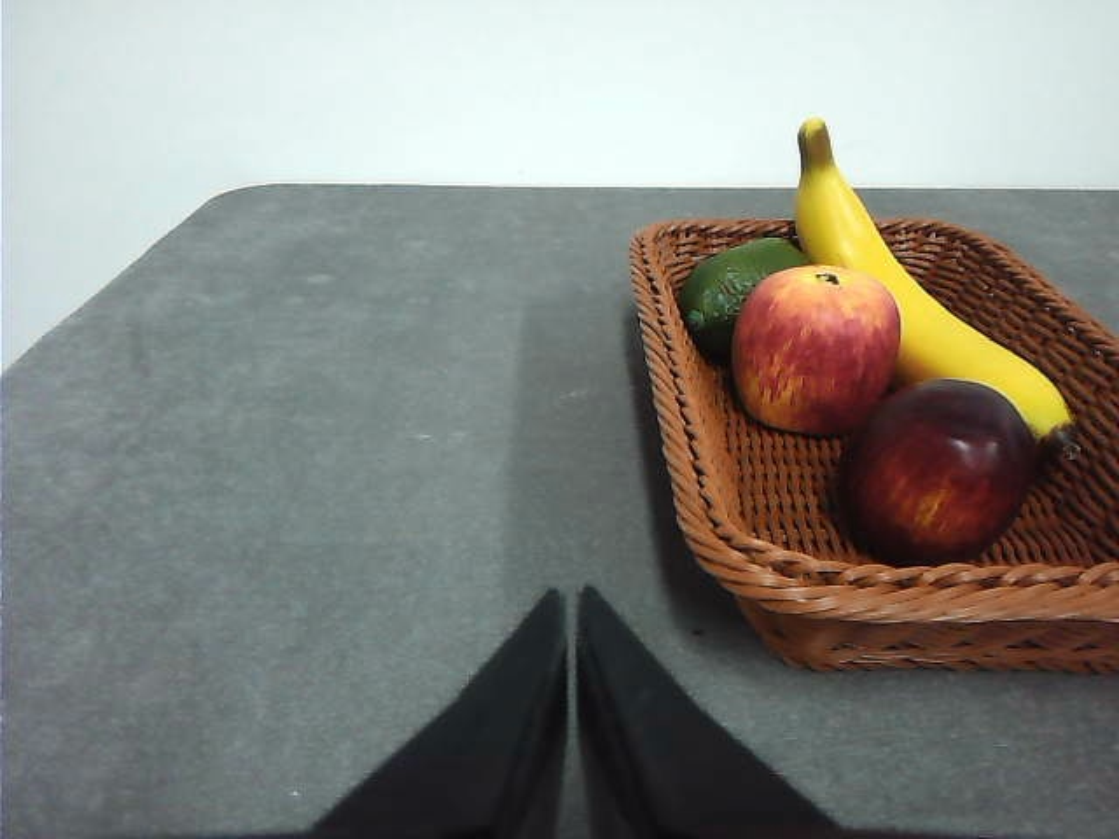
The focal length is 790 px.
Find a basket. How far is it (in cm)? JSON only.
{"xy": [735, 525], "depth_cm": 22.8}
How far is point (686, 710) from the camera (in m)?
0.09
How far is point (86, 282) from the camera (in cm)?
71.8
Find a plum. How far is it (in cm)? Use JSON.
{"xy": [938, 469], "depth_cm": 25.8}
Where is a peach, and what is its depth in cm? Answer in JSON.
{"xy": [813, 348], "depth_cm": 32.0}
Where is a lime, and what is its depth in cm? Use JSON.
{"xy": [731, 285], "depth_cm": 38.3}
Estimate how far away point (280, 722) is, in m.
0.24
